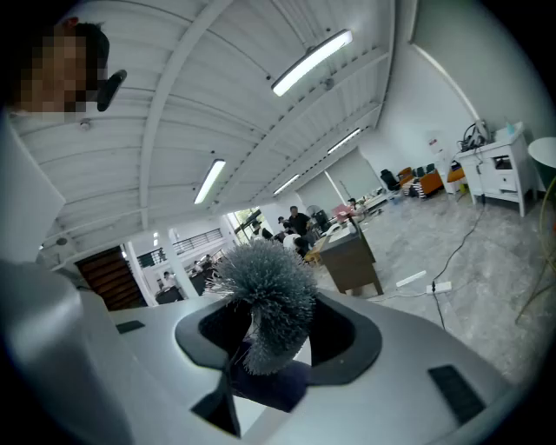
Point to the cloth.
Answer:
(268, 388)

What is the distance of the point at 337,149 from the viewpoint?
3511mm

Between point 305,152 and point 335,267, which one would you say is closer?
point 335,267

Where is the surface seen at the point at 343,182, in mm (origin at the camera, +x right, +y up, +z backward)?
(1963, 1265, -3669)

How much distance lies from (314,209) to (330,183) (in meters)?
0.930

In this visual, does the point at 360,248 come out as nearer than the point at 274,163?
Yes

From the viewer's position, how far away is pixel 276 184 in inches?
161.90

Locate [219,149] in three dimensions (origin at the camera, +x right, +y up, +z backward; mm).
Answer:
(-1087, 1360, -2089)

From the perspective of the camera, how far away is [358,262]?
130.8 centimetres

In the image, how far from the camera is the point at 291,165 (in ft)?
12.533

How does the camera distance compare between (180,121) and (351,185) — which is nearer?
(180,121)

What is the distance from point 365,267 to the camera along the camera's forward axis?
1.283 metres

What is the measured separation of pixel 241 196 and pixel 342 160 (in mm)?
3323

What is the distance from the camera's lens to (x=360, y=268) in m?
1.311

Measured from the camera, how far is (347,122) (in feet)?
8.926

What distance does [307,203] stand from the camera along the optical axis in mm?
4082

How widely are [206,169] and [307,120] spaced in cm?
230.0

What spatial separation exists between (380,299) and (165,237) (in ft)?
14.373
